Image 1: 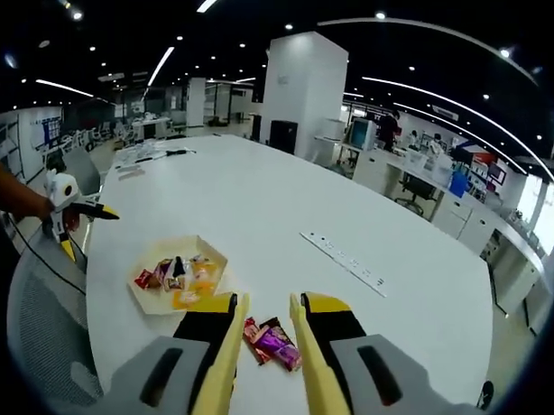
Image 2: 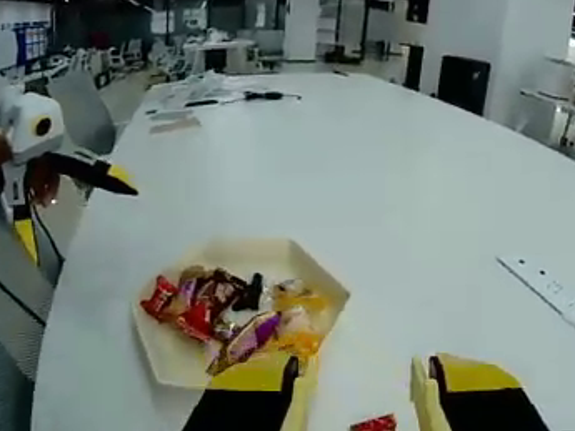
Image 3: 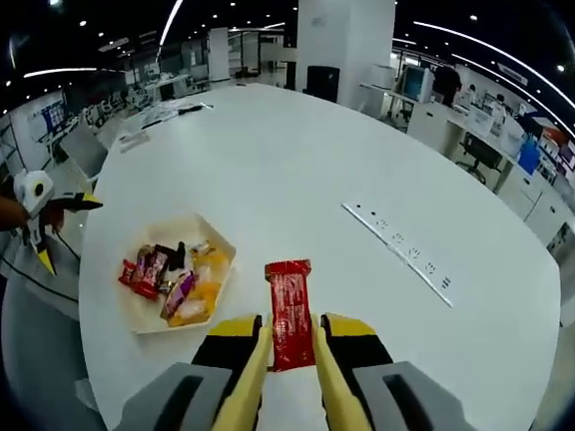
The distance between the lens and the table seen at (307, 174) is 497 millimetres.
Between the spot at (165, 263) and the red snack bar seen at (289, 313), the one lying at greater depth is the spot at (165, 263).
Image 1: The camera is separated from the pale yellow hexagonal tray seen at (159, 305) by 266 millimetres.
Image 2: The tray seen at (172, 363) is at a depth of 297 millimetres.
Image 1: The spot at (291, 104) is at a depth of 2752 millimetres.
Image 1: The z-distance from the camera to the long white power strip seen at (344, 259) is 453 millimetres.
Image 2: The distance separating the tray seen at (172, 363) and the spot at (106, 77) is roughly 7065 millimetres.
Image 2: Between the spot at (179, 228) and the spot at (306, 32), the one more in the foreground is the spot at (179, 228).
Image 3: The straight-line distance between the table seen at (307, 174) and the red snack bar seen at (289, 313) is 403 millimetres.
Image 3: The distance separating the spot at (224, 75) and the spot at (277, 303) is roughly 6986 millimetres.
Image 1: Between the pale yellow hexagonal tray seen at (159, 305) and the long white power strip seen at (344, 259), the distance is 431 millimetres.
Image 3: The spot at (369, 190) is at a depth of 455 millimetres.
